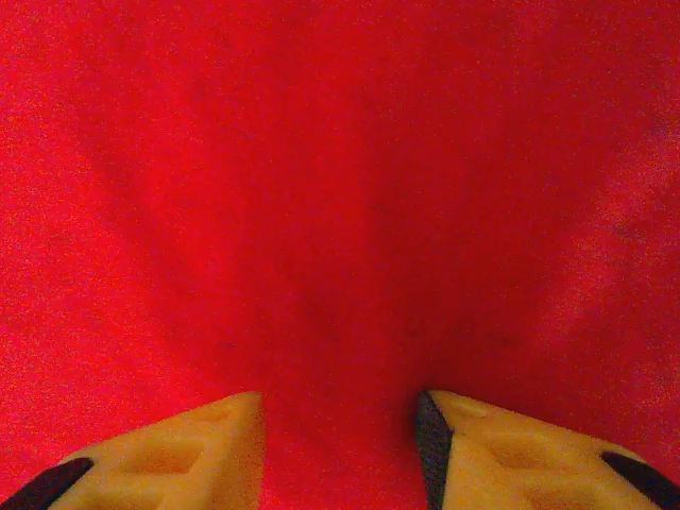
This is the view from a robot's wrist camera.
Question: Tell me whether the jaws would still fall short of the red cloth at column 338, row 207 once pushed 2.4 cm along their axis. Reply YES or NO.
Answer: NO

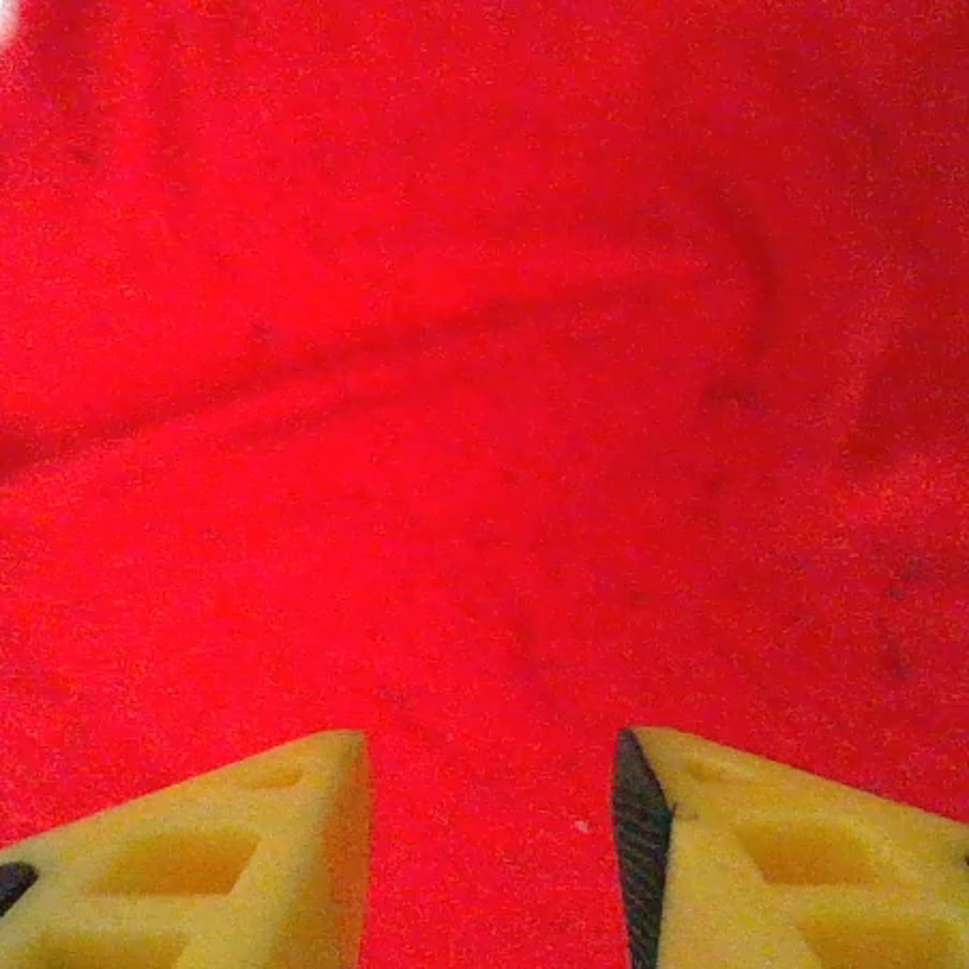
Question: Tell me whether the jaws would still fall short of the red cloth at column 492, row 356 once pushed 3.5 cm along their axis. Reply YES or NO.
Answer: YES

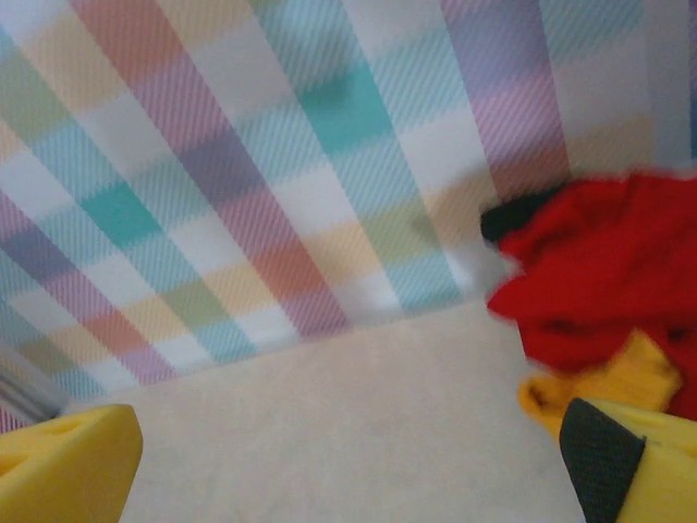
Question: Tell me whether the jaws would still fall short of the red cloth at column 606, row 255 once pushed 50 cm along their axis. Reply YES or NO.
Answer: NO

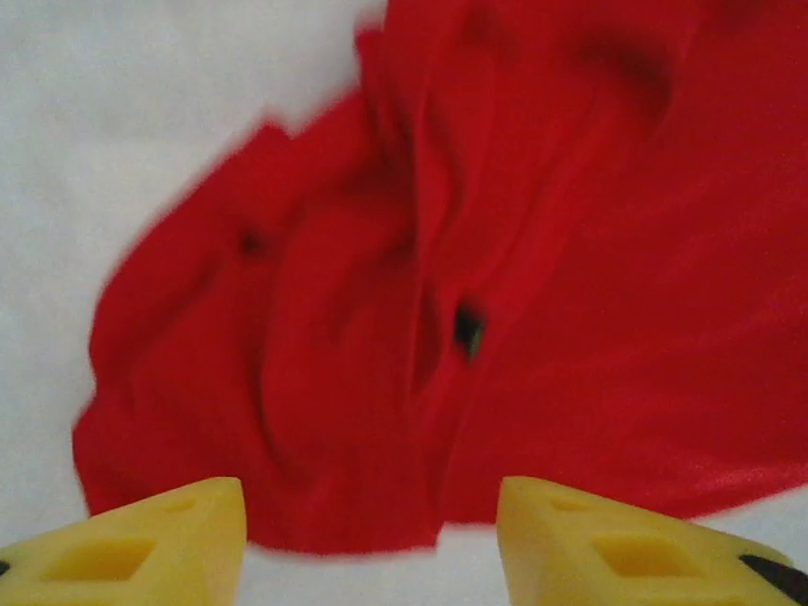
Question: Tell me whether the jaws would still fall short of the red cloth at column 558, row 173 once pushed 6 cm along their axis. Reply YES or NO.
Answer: YES

